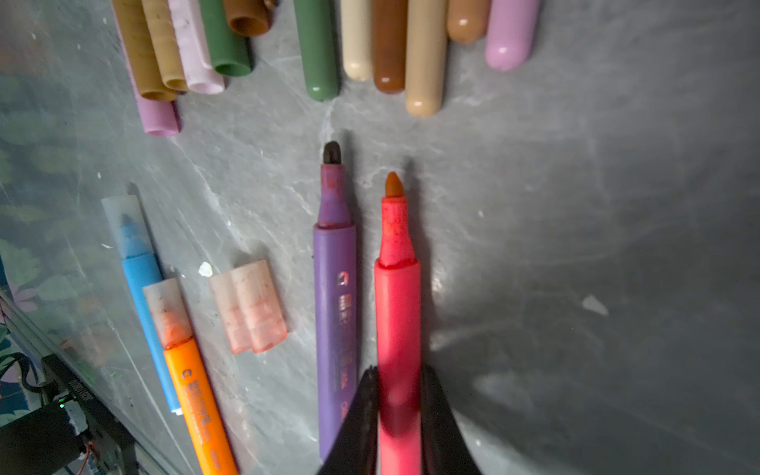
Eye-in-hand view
The translation of the uncapped red marker near (396, 295) that puts it where the orange marker near (196, 394) is, in camera coordinates, is 12.3 cm left, 7.6 cm down and 8.2 cm forward.
Horizontal move in the image needed to bring the blue marker near (142, 283) to the uncapped purple marker near (335, 288): right.
toward the uncapped purple marker near (335, 288), the camera-relative depth direction for the blue marker near (142, 283): closer
Toward the orange marker near (196, 394), the uncapped purple marker near (335, 288) must move in the image in this vertical direction: down.
Vertical direction in the photo, the orange marker near (196, 394) to the blue marker near (142, 283): up.
